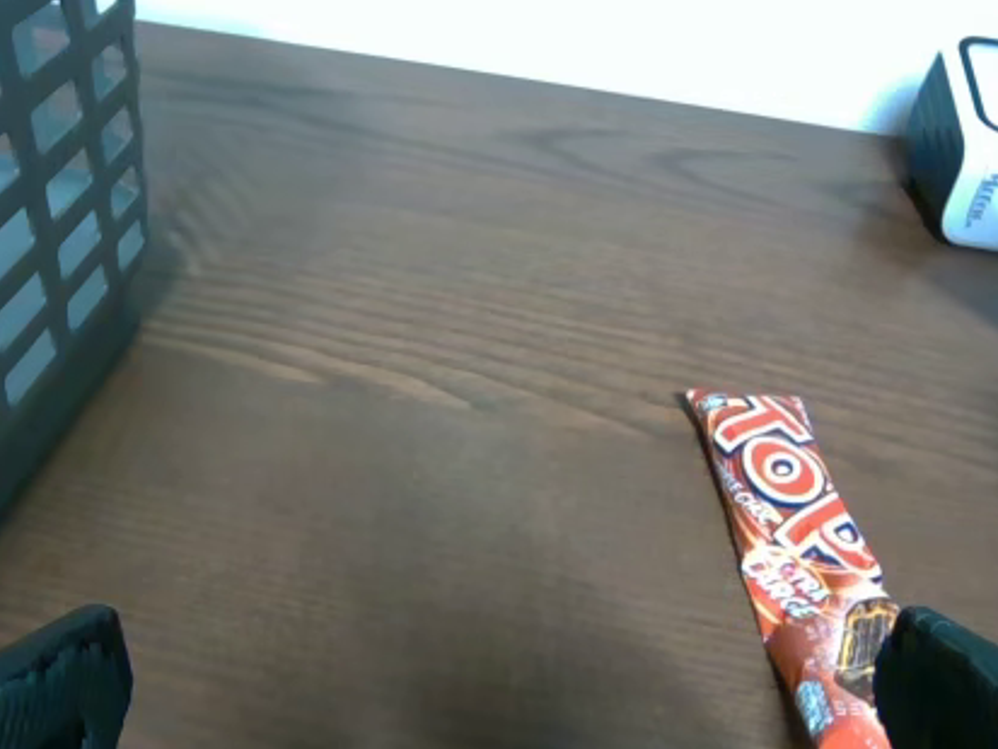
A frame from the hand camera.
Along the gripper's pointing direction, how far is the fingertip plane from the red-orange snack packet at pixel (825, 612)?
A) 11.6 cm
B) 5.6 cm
A
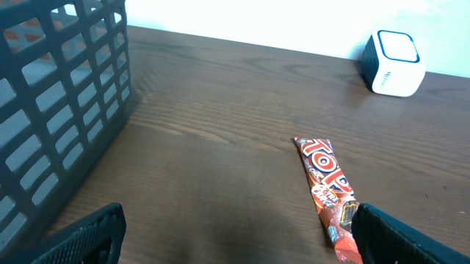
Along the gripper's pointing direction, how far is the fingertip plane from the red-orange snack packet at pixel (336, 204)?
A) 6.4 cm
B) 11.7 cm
B
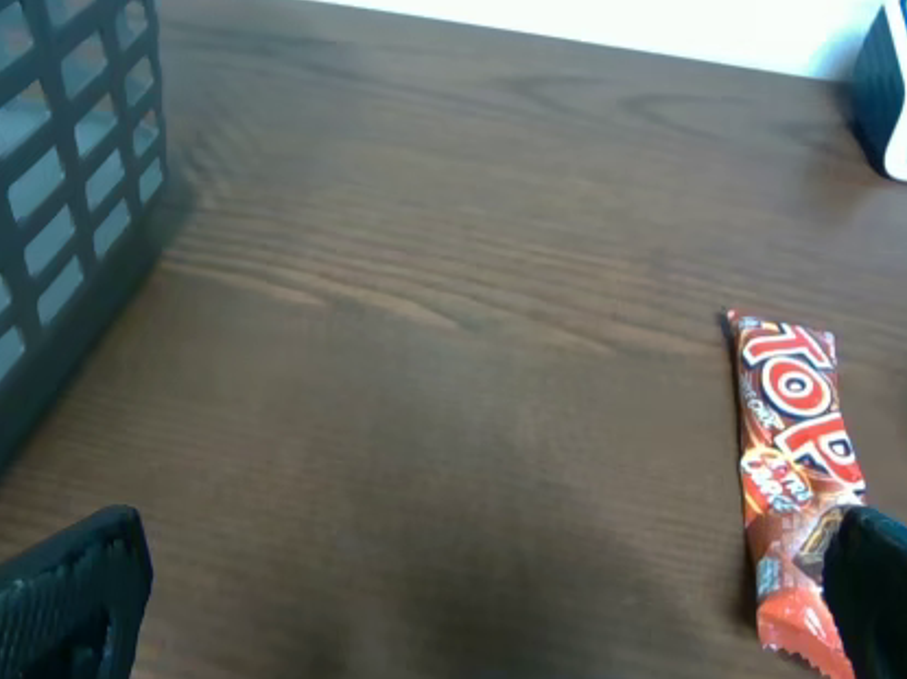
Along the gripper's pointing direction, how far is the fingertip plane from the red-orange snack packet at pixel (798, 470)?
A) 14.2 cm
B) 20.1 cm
A
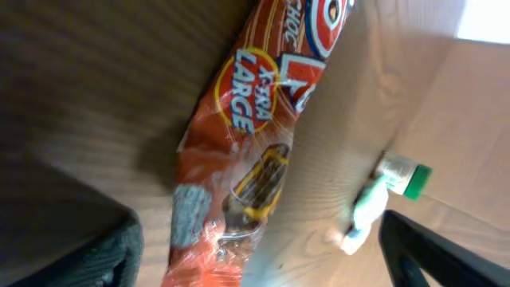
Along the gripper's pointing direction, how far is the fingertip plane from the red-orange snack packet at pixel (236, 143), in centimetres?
1.3 cm
